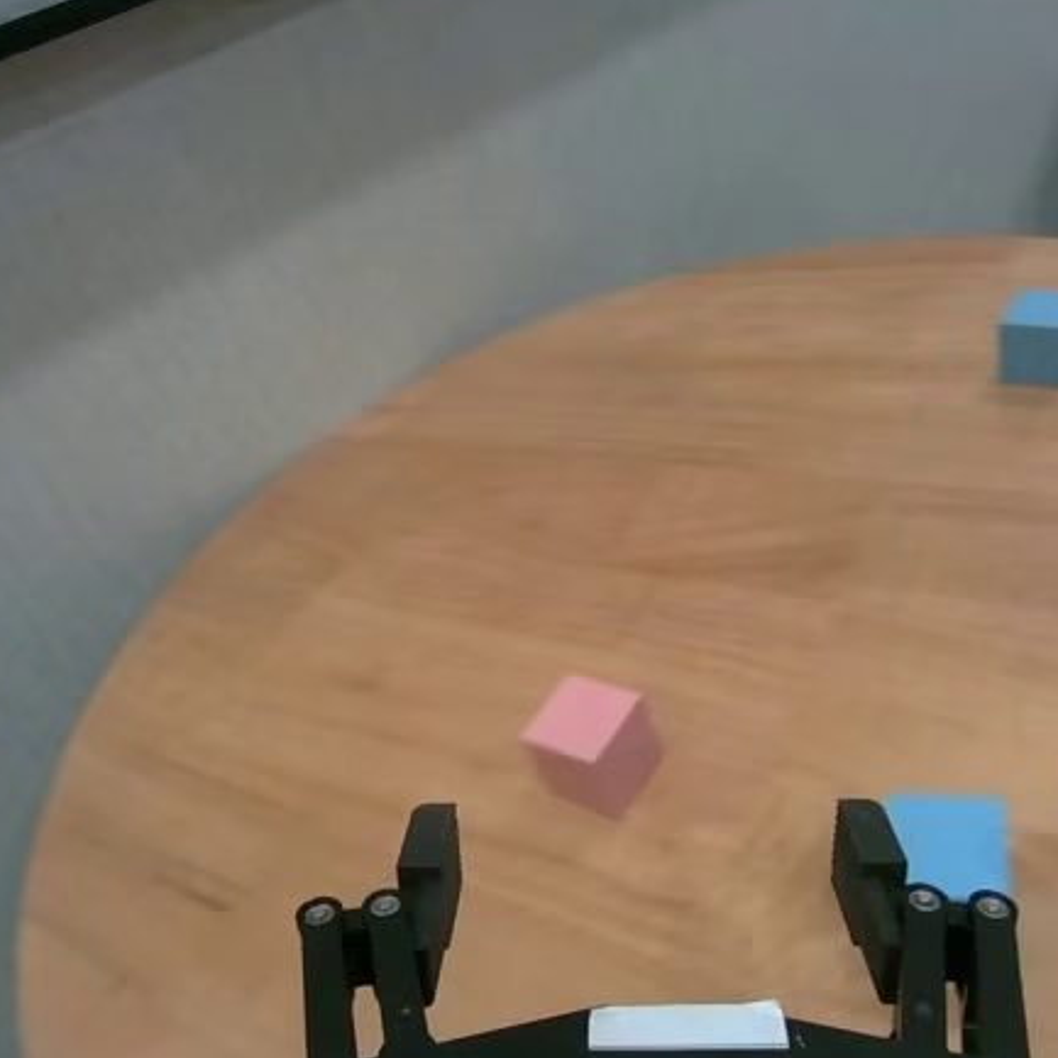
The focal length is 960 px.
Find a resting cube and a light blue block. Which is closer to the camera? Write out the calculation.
Resting cube: at (592, 741), depth ~ 30.0 cm
Light blue block: at (951, 834), depth ~ 24.1 cm
Comparison: 24.1 < 30.0
Closer to the camera: light blue block
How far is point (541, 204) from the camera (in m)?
0.650
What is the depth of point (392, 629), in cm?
42.5
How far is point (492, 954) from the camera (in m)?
0.287
